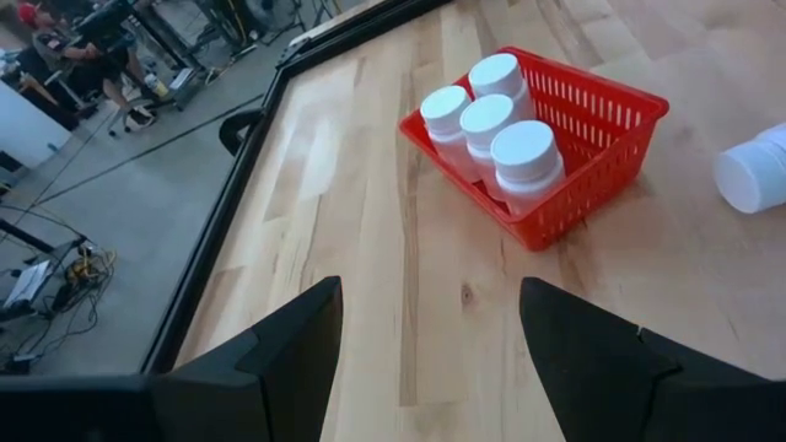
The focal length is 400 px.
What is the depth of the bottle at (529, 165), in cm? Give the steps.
Real span ≈ 3.6 cm
Edges: (497, 177), (559, 155)
Apparent span = √((559 - 497)² + (177 - 155)²) = 66 px
Depth = focal length · real span / apparent span = 400 · 3.6 / 66 = 21.8 cm
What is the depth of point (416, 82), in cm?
46.8
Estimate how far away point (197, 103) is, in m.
3.777
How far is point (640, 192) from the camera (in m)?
0.254
